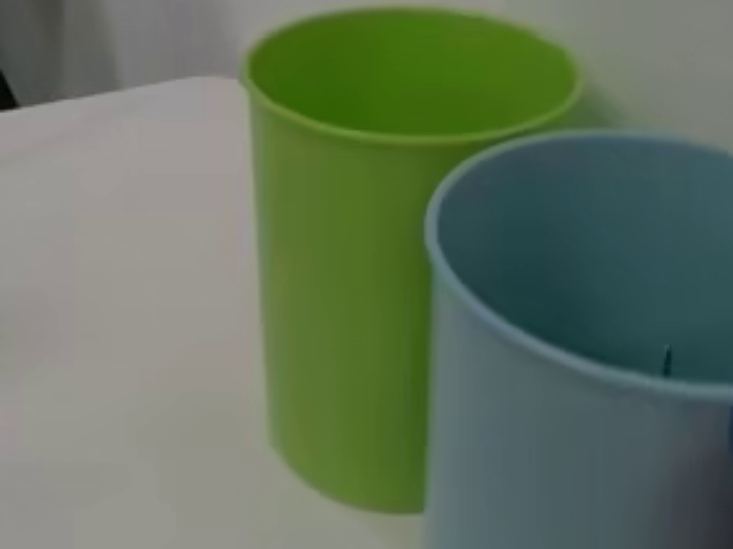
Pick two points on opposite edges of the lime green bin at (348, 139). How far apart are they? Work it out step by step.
True span ~ 26.6 cm
Edge pixels: (413, 8), (413, 509)
Apparent span = 509 - 8 = 501 px
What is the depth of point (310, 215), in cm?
45.2
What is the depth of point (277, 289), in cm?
50.0
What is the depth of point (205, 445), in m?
0.563
